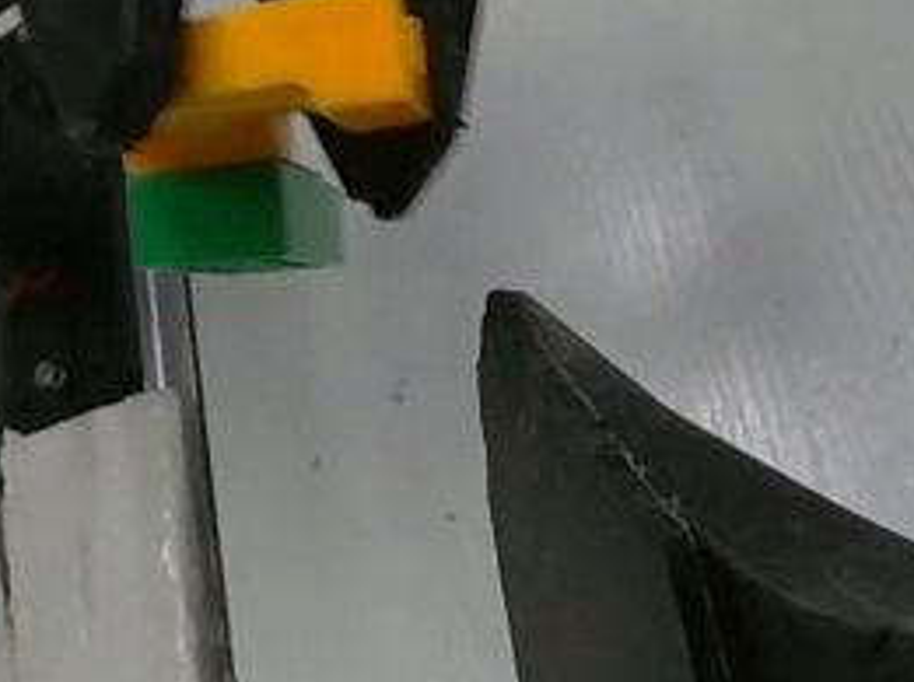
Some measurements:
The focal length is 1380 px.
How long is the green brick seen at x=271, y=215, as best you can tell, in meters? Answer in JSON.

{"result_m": 0.022}

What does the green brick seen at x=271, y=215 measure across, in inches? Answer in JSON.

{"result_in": 0.4}

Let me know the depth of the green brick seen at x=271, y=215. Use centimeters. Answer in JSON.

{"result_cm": 13.7}

